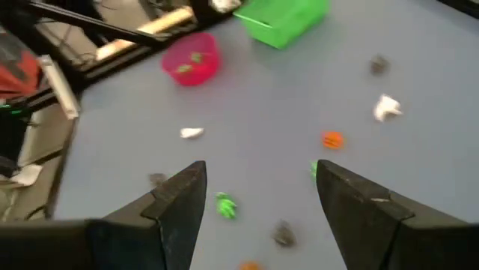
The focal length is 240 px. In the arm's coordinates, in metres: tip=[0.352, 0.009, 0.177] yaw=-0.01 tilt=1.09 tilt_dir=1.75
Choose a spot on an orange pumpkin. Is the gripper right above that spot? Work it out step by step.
Orange pumpkin: at (333, 141)
Where the gripper would land: (308, 264)
Offset right in the image ~ 0.056 m
Offset up in the image ~ 0.133 m
Image right, in the arm's axes = (cos(yaw), sin(yaw)) = (cos(-0.01), sin(-0.01)) = (1.000, -0.010)
Image up, in the arm's axes = (-sin(yaw), cos(yaw)) = (0.010, 1.000)
Move = offset right * image right + offset up * image up = 0.056 * (1.000, -0.010) + 0.133 * (0.010, 1.000) = (0.057, 0.132) m
Target = tip + move = (0.352, 0.009) + (0.057, 0.132) = (0.409, 0.141) m
Length of the move = sqrt(0.057**2 + 0.132**2) = 0.144 m
Lined up (within 0.02 m)? 0.144 >= 0.02, so no
